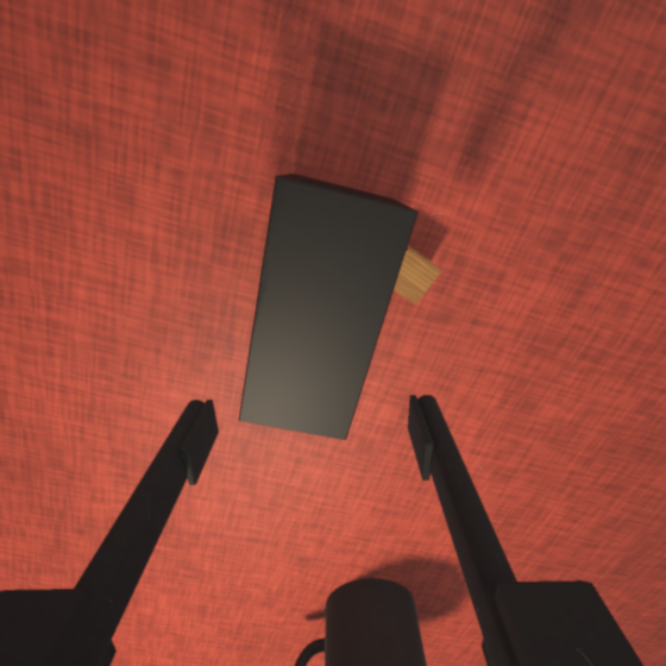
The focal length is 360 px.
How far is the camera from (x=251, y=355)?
0.159 metres

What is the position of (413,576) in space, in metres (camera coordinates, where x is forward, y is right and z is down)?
(0.332, 0.074, 0.225)

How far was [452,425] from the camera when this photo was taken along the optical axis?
0.852ft

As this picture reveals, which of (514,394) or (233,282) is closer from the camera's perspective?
(233,282)

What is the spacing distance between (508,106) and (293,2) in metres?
0.112

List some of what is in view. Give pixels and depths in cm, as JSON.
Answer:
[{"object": "box", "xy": [321, 303], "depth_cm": 14.9}, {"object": "block", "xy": [415, 275], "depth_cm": 19.0}]

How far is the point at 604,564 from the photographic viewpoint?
326 mm

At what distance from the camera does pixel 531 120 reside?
0.180 meters

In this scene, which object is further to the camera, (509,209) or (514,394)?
(514,394)

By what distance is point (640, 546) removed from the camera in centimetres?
31.6

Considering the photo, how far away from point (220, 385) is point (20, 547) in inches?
10.10

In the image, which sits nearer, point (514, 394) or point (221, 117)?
point (221, 117)

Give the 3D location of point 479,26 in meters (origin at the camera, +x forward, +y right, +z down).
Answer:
(0.165, 0.067, -0.140)

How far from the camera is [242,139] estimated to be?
0.602ft

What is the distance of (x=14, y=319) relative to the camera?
0.735 ft

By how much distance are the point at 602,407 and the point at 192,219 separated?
29.7 cm

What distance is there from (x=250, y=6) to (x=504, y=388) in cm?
25.6

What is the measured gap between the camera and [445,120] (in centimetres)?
18.0
